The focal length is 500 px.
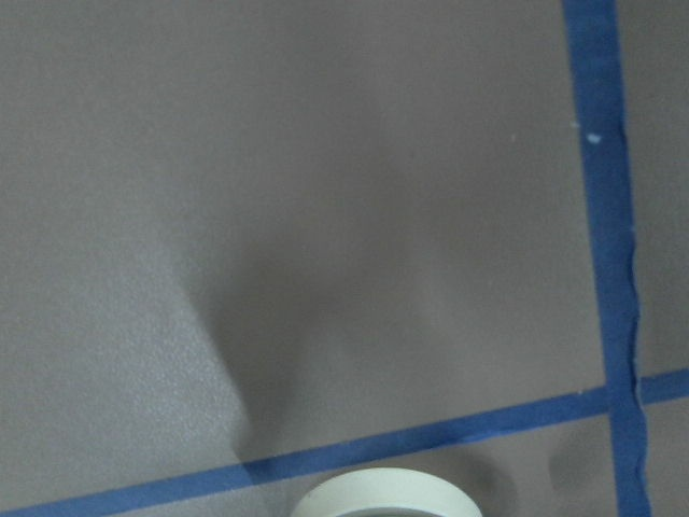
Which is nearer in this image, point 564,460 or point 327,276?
point 327,276

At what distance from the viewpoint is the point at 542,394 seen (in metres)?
0.151

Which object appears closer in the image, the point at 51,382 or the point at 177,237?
the point at 177,237

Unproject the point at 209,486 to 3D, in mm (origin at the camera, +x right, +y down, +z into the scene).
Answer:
(-45, 75, 167)

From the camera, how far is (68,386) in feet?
0.500

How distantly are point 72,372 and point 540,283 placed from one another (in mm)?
139

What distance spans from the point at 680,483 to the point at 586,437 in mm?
40

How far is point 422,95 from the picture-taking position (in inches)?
4.60

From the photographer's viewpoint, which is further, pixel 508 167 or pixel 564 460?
pixel 564 460

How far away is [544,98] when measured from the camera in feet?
0.385

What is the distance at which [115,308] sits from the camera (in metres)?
0.141

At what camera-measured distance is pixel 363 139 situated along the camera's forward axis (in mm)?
121

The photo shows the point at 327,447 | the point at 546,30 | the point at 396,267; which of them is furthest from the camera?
the point at 327,447

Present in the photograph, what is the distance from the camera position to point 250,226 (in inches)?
5.09

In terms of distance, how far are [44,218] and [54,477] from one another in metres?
0.093

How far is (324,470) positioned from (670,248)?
4.79 inches

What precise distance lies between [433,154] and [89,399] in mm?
126

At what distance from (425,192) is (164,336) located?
0.084 metres

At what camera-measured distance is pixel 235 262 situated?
133 mm

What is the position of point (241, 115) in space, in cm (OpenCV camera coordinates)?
(-2.4, -3.5, 11.9)

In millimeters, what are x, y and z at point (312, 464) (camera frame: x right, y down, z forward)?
(-11, 66, 163)

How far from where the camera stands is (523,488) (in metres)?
0.165

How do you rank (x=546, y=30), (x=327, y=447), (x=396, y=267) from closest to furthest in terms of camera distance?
(x=546, y=30), (x=396, y=267), (x=327, y=447)
